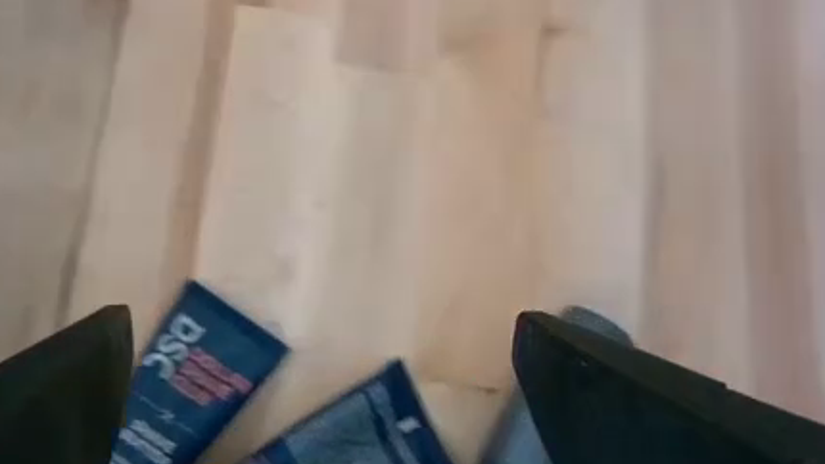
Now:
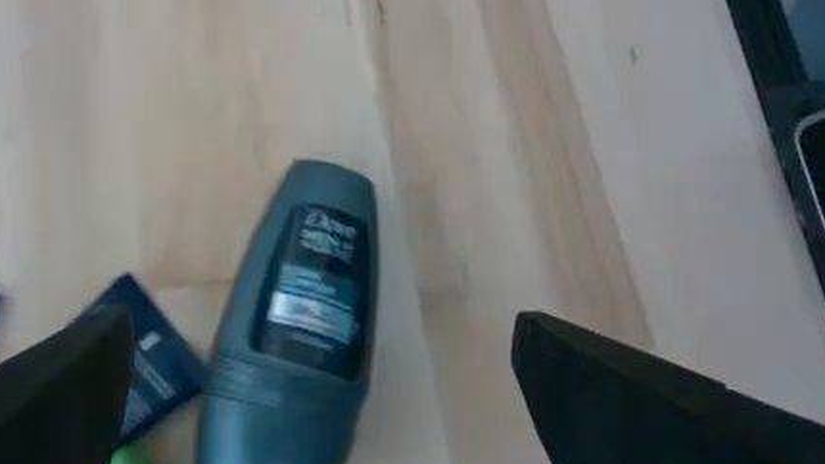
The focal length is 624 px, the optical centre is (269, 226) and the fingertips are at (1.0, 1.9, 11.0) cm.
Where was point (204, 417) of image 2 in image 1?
out of view
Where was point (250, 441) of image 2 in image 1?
out of view
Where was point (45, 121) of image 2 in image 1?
[354, 201]
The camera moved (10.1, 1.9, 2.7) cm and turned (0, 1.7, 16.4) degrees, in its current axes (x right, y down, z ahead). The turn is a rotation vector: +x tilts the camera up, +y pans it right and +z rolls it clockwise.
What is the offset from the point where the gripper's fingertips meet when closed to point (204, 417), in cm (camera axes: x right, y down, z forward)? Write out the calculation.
In image 1: out of view, so can't triangulate
Depth by eye ≈ 16.1 cm
Right of the camera = (x − centre x) × depth / focal length = (204 − 269) × 16.1 / 624 = -1.7 cm
Down from the camera = (y − centre y) × depth / focal length = (417 − 226) × 16.1 / 624 = 4.9 cm
From the fingertips = (right, down, depth) − fingertips = (-1.7, 4.9, 16.1) − (1.0, 1.9, 11.0) = (-2.7, 3.0, 5.1) cm
Would the fingertips close on that exact spot? no
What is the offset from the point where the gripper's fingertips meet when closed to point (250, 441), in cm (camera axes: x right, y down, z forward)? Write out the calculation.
In image 1: out of view, so can't triangulate
Depth by eye ≈ 15.9 cm
Right of the camera = (x − centre x) × depth / focal length = (250 − 269) × 15.9 / 624 = -0.5 cm
Down from the camera = (y − centre y) × depth / focal length = (441 − 226) × 15.9 / 624 = 5.5 cm
From the fingertips = (right, down, depth) − fingertips = (-0.5, 5.5, 15.9) − (1.0, 1.9, 11.0) = (-1.5, 3.6, 4.9) cm
Would the fingertips close on that exact spot? no
